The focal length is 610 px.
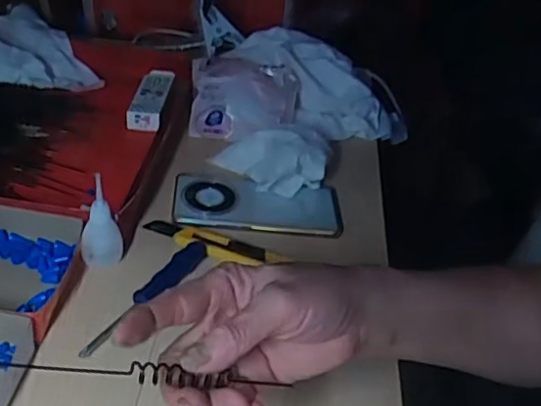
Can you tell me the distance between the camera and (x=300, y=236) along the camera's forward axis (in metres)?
0.60

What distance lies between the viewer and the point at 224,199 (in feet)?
2.00

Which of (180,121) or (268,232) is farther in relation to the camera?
(180,121)

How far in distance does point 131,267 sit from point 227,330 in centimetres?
22.1

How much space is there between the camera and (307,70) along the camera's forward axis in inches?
30.07

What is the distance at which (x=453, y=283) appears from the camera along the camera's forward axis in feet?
1.43

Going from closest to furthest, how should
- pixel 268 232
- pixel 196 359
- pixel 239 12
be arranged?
pixel 196 359 < pixel 268 232 < pixel 239 12

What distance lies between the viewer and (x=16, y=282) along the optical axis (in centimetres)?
49.8

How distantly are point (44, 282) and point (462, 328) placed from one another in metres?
0.33

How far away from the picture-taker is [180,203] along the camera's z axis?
0.59 meters

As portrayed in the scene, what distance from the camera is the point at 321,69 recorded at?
77.0 cm

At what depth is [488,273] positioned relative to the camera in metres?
0.46

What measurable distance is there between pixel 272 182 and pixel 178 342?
0.910 feet

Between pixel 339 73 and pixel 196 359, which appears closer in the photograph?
pixel 196 359

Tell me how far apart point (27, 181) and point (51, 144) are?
7.1 cm

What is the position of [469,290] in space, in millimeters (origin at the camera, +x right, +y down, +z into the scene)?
(134, 60, 434)

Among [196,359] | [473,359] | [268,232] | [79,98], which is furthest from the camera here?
[79,98]

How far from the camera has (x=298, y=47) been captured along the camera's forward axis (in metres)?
0.79

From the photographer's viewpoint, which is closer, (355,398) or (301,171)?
(355,398)

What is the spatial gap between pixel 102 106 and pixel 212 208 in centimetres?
23.4

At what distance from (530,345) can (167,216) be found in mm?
330

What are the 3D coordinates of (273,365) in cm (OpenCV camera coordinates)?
(0.1, 9.8, 36.5)

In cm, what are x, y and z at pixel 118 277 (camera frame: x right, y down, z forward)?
(-13.4, 6.6, 52.2)
